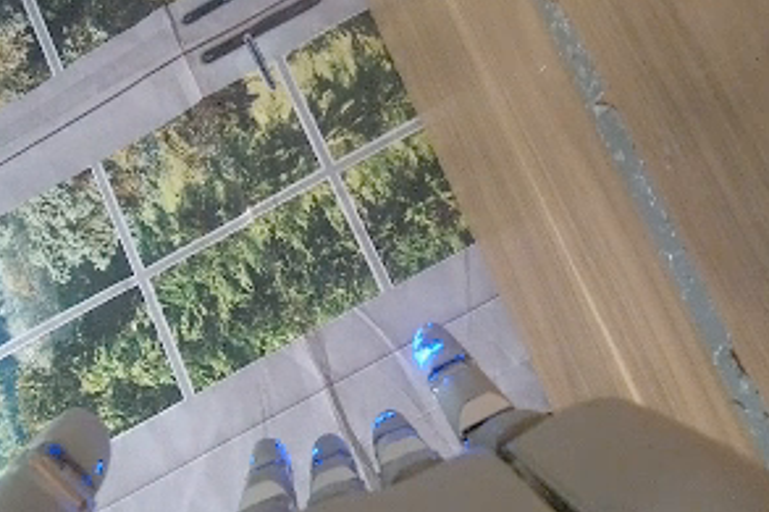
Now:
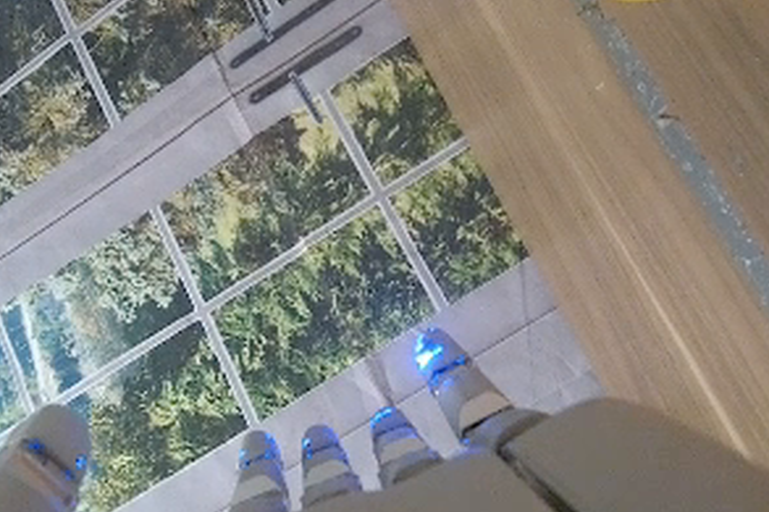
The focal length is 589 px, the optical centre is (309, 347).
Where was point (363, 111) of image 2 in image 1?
[318, 82]
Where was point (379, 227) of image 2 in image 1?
[327, 202]
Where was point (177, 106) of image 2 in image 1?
[124, 59]
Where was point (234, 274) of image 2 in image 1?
[177, 240]
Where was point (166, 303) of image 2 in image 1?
[104, 265]
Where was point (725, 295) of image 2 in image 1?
[649, 289]
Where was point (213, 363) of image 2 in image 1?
[150, 331]
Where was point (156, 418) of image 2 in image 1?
[87, 384]
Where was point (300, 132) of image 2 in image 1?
[252, 97]
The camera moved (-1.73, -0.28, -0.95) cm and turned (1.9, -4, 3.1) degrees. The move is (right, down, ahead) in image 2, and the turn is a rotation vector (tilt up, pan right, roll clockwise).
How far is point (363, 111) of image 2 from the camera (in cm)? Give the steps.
Match in image 1: (318, 82)
Lens distortion: small, but non-square pixels can throw off triangulation
Estimated depth: about 56.4 cm
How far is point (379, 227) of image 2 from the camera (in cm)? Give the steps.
Match in image 1: (327, 202)
Lens distortion: small, but non-square pixels can throw off triangulation
Estimated depth: about 54.8 cm
